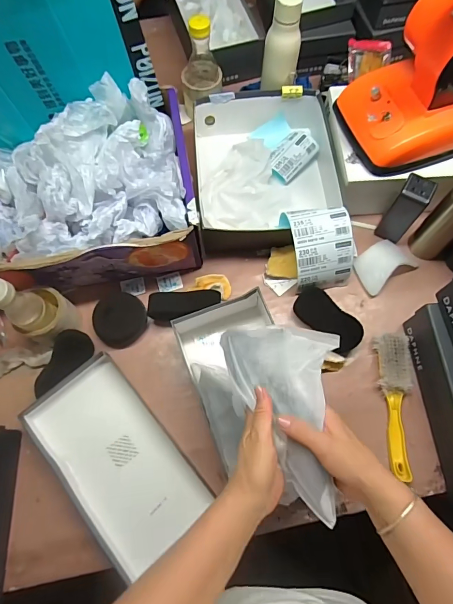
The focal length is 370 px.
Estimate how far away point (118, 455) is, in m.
0.572
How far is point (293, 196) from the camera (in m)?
0.702
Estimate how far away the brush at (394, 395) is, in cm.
59.7
